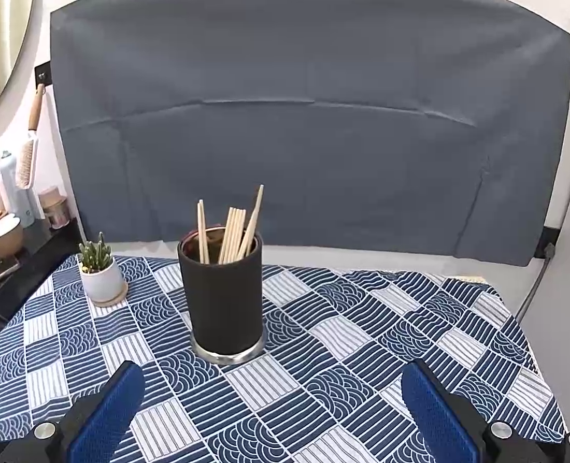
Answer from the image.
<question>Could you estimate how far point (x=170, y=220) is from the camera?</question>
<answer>68.7 centimeters.</answer>
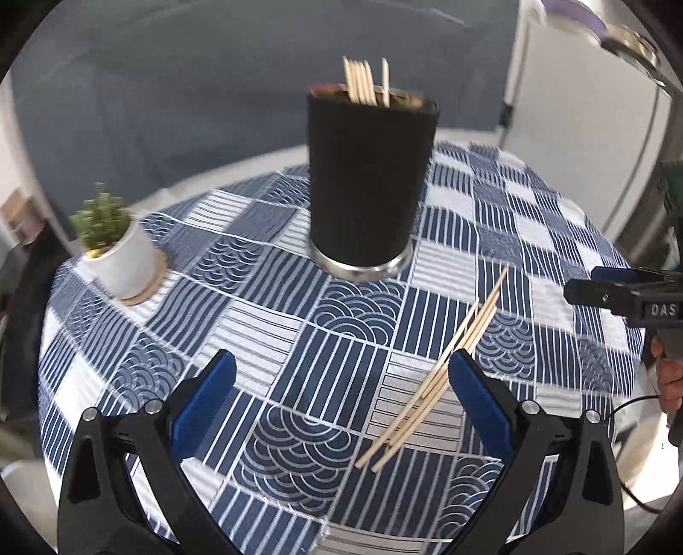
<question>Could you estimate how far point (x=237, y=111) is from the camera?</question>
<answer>33.6 centimeters.</answer>
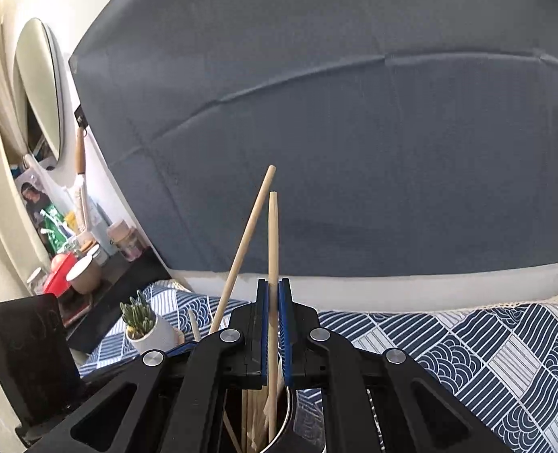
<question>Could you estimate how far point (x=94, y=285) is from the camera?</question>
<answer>47.8 centimeters.</answer>
